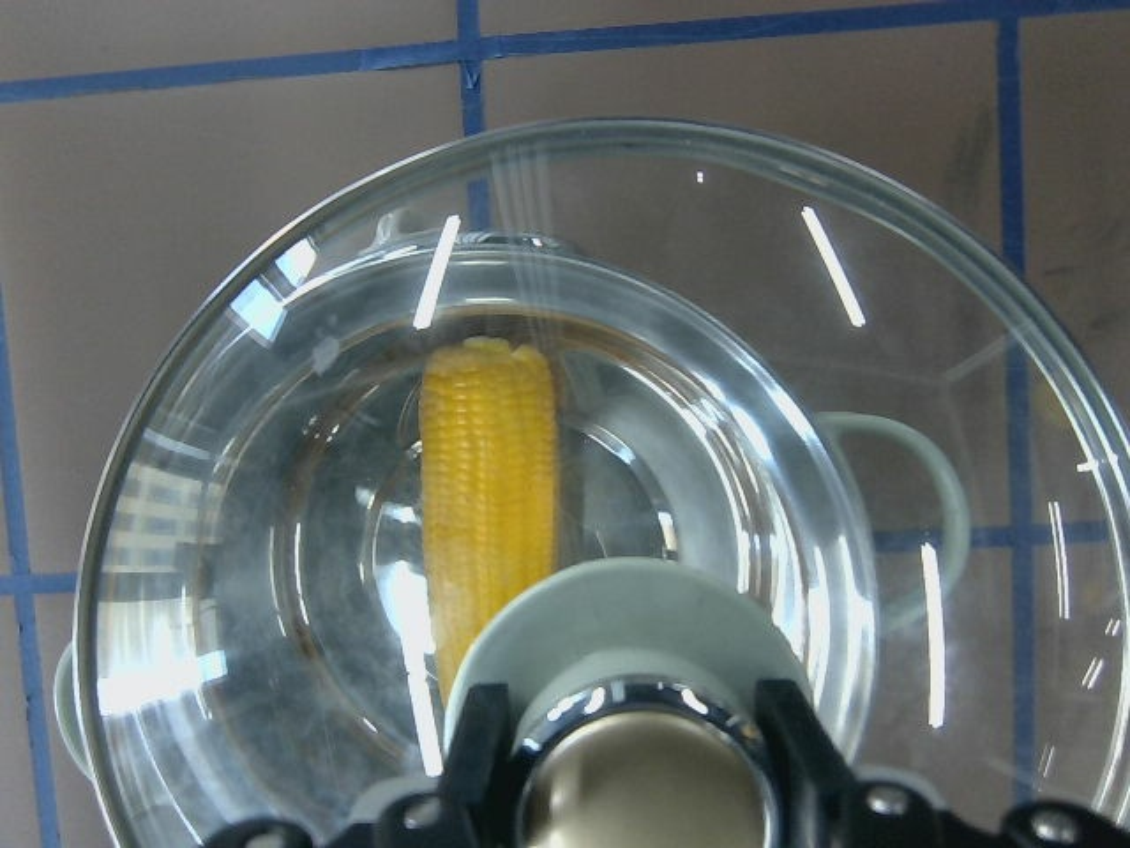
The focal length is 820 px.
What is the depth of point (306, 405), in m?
0.227
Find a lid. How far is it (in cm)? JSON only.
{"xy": [548, 348], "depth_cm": 27.1}
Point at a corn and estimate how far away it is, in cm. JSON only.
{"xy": [488, 416], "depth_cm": 28.5}
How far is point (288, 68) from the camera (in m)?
0.378
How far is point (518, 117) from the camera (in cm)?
37.4
